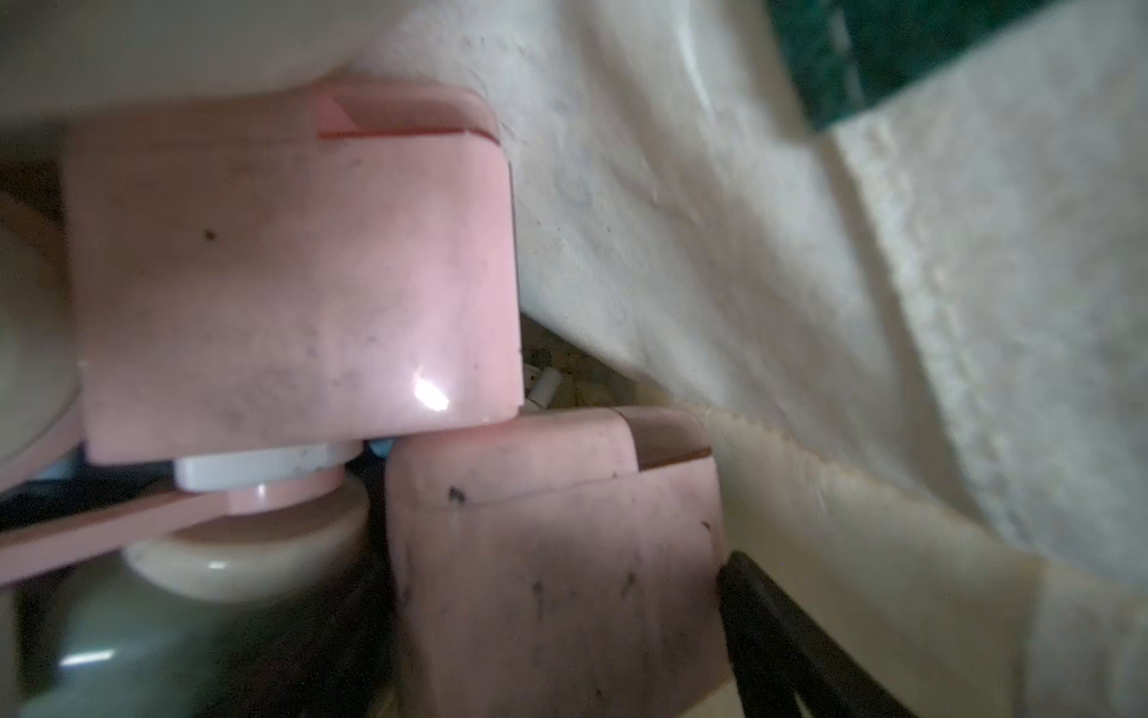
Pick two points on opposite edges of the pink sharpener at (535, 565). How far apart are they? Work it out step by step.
Physical size ≈ 7.2 cm
Edges: (393, 570), (725, 560)
Size in pixels = sqrt((725 - 393)^2 + (570 - 560)^2) = 332 px
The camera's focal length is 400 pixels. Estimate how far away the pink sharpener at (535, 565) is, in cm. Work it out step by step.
Distance from the camera = focal length * physical size / size in pixels = 400 * 7.2 / 332 = 8.7 cm
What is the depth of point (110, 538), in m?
0.065
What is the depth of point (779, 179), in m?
0.057
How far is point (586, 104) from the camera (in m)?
0.076
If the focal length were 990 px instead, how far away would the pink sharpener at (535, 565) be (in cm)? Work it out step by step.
Distance from the camera = focal length * physical size / size in pixels = 990 * 7.2 / 332 = 21.5 cm
